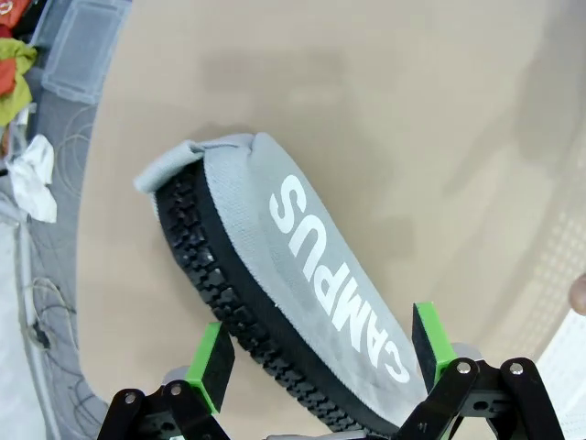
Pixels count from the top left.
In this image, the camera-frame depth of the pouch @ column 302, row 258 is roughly 15.5 cm.
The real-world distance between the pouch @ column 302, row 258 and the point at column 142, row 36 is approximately 16.4 cm.
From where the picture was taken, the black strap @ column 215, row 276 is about 11.1 cm away.
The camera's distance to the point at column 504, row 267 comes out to 22.0 cm.
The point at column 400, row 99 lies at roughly 18.3 cm from the camera.
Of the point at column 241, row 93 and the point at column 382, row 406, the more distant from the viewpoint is the point at column 241, row 93.
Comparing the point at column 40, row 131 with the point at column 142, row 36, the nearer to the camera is the point at column 142, row 36.
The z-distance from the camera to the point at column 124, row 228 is 20.5 cm.
